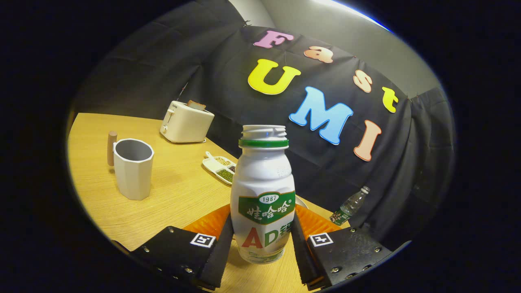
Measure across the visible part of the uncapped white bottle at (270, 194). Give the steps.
Actual size ≈ 5.0 cm
Edges: (230, 194), (295, 194)
Apparent size = 295 − 230 = 65 px
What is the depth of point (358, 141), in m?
0.631
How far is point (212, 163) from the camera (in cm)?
41.9
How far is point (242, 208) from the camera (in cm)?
9.1
